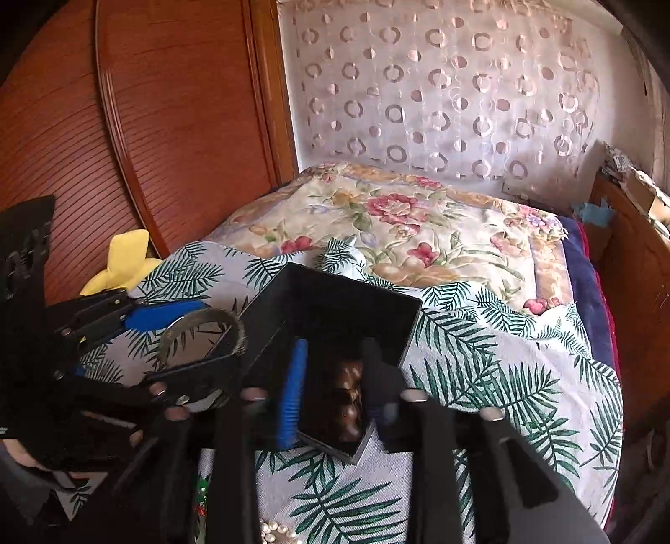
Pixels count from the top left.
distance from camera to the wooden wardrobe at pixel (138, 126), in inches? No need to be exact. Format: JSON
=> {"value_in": 21}
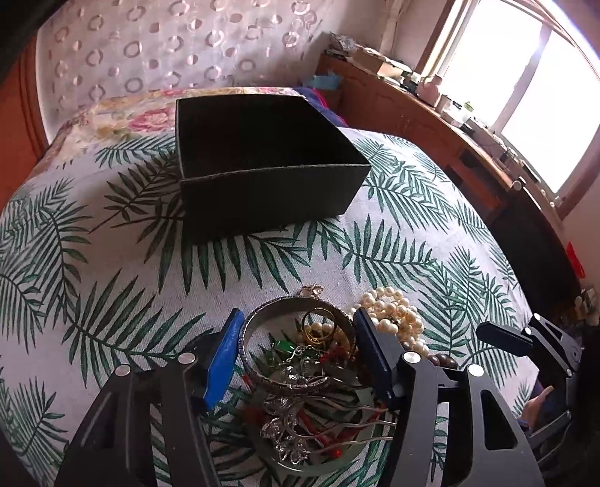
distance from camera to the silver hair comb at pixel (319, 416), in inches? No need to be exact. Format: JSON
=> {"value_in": 4}
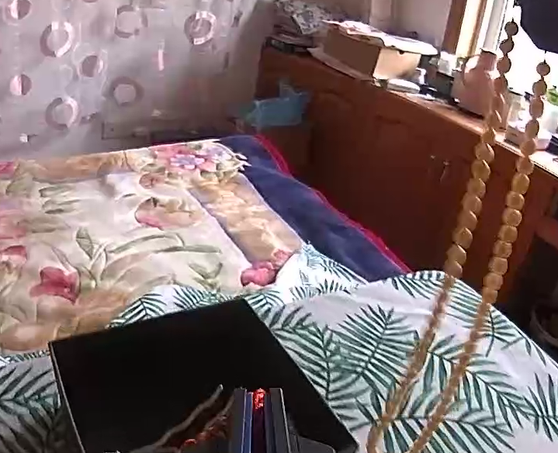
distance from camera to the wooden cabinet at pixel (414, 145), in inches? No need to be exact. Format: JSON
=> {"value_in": 61}
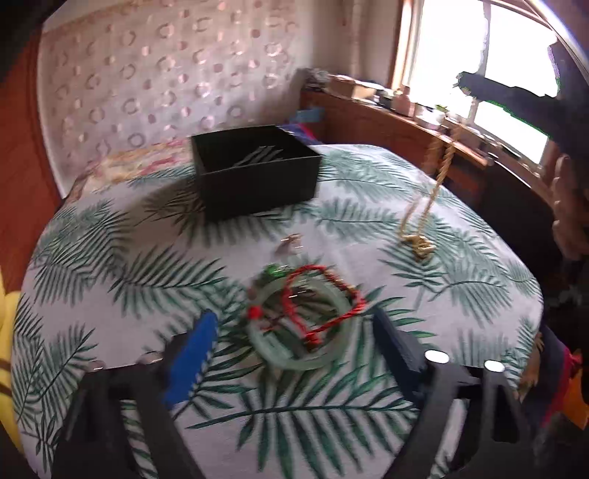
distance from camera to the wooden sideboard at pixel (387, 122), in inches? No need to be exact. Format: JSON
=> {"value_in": 49}
